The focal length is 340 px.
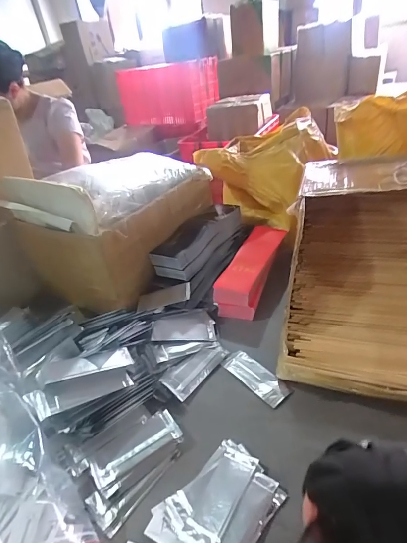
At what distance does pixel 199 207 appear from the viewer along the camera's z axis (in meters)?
0.861

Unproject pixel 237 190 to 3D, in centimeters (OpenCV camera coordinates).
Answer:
(9.9, -23.1, 98.2)

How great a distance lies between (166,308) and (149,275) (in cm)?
10.0

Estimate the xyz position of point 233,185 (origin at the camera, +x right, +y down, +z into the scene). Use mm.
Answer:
(85, -244, 966)

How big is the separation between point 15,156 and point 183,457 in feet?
2.275

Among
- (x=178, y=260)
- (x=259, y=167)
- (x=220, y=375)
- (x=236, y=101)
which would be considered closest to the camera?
(x=220, y=375)

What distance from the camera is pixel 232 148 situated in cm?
113.2

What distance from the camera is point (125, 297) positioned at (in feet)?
2.391

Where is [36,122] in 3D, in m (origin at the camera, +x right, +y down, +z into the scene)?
(-0.616, -0.552, 1.264)

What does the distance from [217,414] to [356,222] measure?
490mm

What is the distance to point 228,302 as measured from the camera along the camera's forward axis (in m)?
0.693

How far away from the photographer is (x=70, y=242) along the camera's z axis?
66.6 centimetres

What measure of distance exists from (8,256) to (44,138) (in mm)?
726

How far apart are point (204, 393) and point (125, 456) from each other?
15.3 cm

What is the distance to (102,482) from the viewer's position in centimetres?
44.4

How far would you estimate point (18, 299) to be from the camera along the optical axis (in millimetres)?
849

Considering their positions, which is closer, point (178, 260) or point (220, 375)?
point (220, 375)

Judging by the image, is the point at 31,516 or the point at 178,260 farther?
the point at 178,260

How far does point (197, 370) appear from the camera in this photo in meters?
0.588

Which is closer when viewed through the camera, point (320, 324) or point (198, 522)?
point (198, 522)

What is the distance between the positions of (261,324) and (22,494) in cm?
45.5

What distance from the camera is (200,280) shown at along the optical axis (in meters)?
0.767

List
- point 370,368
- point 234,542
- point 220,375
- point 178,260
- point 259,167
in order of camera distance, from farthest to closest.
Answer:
point 259,167, point 178,260, point 220,375, point 370,368, point 234,542
